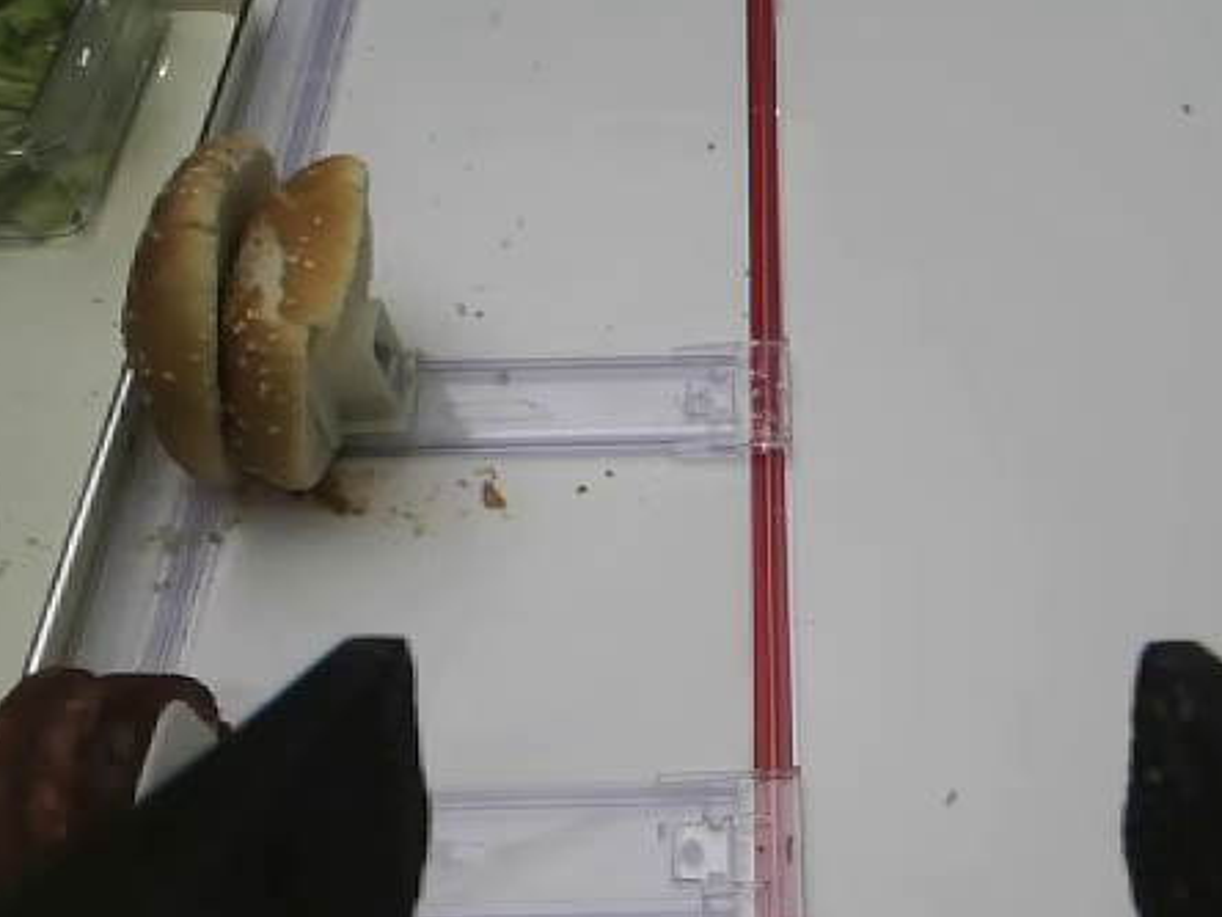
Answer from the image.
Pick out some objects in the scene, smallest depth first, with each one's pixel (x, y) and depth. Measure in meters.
1. brown round bun: [196, 227]; 0.331 m
2. brown round bun: [309, 356]; 0.335 m

